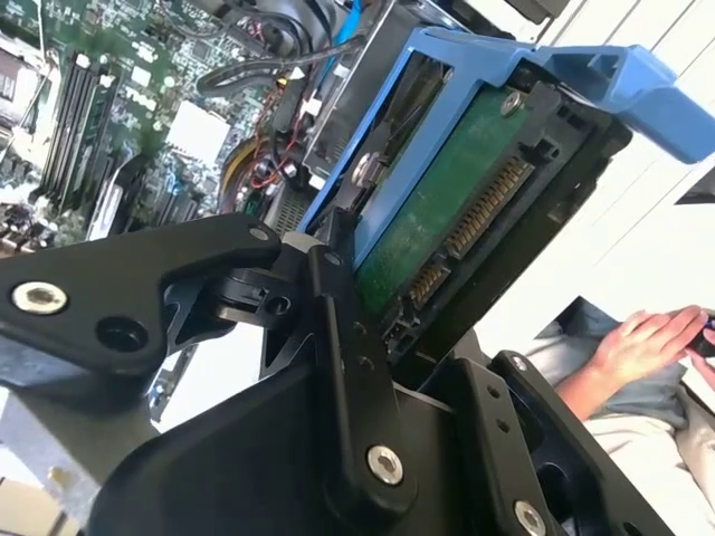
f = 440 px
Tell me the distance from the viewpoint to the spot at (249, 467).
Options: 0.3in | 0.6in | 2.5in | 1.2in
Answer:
2.5in
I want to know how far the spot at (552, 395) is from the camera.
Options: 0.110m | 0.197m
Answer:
0.110m
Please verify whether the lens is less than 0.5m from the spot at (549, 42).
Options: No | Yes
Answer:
Yes
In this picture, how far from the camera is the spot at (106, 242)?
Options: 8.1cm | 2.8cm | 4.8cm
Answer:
8.1cm
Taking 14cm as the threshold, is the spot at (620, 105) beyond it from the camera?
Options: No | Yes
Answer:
No
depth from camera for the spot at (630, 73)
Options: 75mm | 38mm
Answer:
75mm
